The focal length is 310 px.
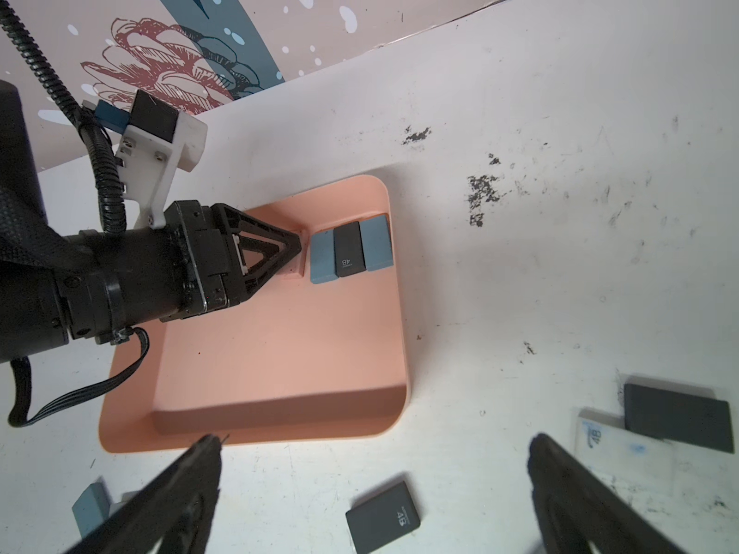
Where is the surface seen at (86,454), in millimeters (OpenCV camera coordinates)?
(-282, 165, 315)

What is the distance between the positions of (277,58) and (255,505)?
1.545 ft

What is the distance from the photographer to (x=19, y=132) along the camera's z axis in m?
0.133

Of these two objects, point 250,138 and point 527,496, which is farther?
point 250,138

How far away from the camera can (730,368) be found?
0.177 meters

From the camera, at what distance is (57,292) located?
6.39 inches

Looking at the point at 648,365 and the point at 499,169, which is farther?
the point at 499,169

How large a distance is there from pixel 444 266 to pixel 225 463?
238mm

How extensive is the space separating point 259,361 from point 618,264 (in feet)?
0.955

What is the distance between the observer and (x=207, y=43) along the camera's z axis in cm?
40.2

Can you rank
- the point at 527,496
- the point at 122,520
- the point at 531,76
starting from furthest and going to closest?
the point at 531,76, the point at 527,496, the point at 122,520

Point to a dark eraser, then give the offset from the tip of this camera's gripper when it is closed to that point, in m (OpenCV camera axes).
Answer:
[382, 515], offset (0.007, 0.096, 0.110)

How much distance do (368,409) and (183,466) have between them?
171 mm

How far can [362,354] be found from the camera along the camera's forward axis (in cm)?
25.2

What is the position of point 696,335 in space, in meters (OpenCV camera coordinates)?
(0.200, 0.033, 0.187)

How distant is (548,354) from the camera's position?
0.690 ft

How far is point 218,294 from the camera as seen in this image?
203mm

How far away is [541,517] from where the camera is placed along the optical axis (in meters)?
0.087
